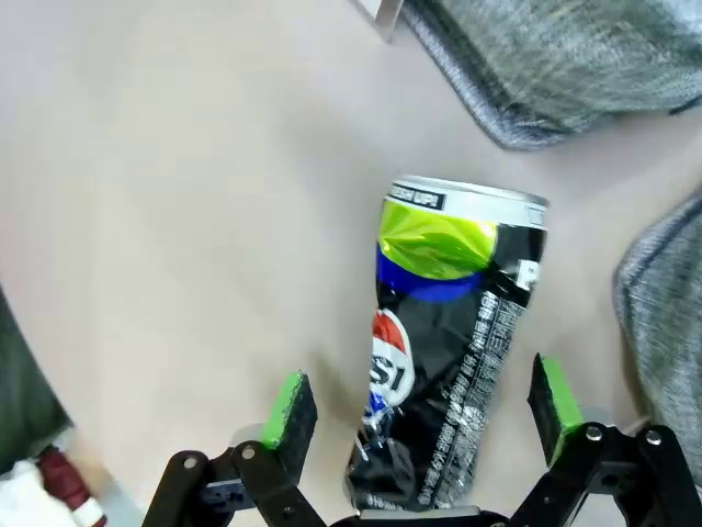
Query: dist the point at column 406, row 406 to the black can at column 450, row 362? I need it in millimeters.
Result: 22 millimeters.
Query: How far is the point at column 338, row 357 to the point at column 25, row 166? I need it in millimeters.
Result: 231 millimeters.
Query: What's the straight distance from the point at column 486, row 253 over to the point at column 54, row 156? I need it in millimeters.
Result: 236 millimeters.
Query: How far away from the viewer does the black can at column 450, row 362 sit? I need it in millimeters.
Result: 119 millimeters.
Query: between the point at column 486, row 253 and the point at column 342, row 501 which is further from camera
Result: The point at column 342, row 501.
Query: Tell me the distance from the viewpoint to the point at column 406, row 406. I need it in millimeters.
Result: 127 millimeters.
Query: What's the distance from my viewpoint to the point at column 135, row 355? I need it in millimeters.
Result: 199 millimeters.
Query: Guess how far the point at column 25, row 166 is from the lens. I need it in millimeters.
Result: 188 millimeters.
